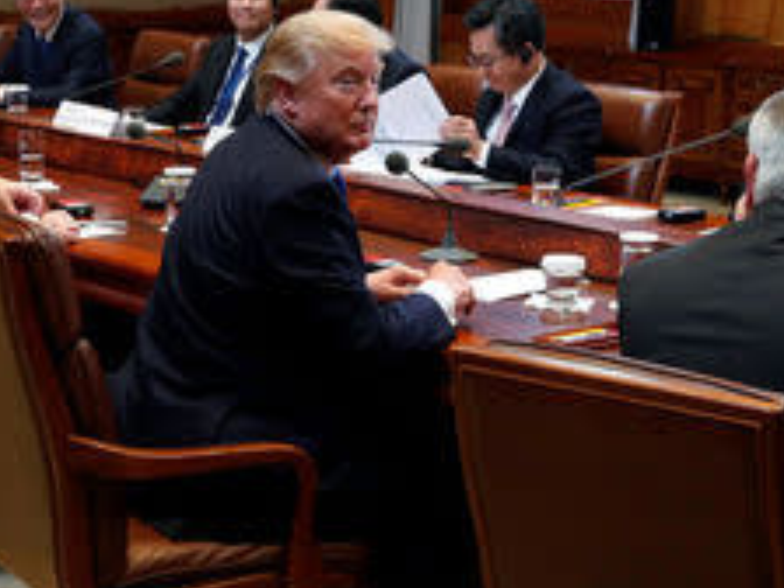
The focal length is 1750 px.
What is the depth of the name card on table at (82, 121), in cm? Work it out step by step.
Opposite edges: (53, 113), (119, 127)
Real size across the line of sight ≈ 19.7 cm
Size in the image = √((119 − 53)² + (127 − 113)²) = 67 px
Depth = focal length × real size ÷ size in the image = 1750 × 19.7 ÷ 67 = 514.6 cm
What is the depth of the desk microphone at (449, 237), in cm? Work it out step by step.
Opposite edges: (404, 151), (451, 262)
Real size across the line of sight ≈ 25.2 cm
Size in the image = √((451 − 404)² + (262 − 151)²) = 121 px
Depth = focal length × real size ÷ size in the image = 1750 × 25.2 ÷ 121 = 364.5 cm
